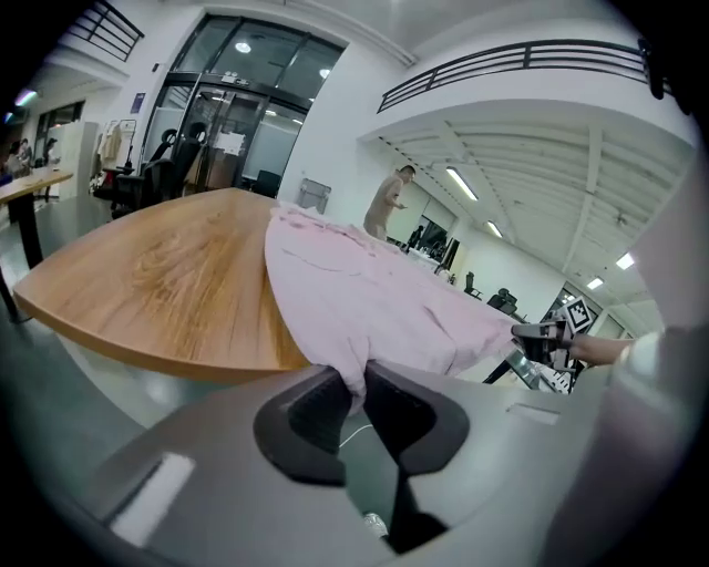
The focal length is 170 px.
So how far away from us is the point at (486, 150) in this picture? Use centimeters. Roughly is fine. 169 centimeters
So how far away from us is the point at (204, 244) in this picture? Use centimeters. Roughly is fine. 20 centimeters
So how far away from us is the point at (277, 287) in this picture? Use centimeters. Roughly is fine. 18 centimeters
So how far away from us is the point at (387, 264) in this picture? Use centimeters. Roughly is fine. 46 centimeters
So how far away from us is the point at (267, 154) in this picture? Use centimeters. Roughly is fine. 290 centimeters
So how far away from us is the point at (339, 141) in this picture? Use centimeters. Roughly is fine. 300 centimeters
